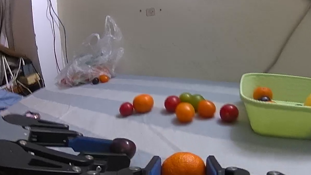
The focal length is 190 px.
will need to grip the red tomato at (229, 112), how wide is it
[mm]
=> 30
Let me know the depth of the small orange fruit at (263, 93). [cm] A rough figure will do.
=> 33
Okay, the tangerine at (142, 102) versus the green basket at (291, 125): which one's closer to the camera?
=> green basket
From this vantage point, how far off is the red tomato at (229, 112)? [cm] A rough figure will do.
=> 29
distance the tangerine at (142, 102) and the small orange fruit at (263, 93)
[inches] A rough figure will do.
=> 9
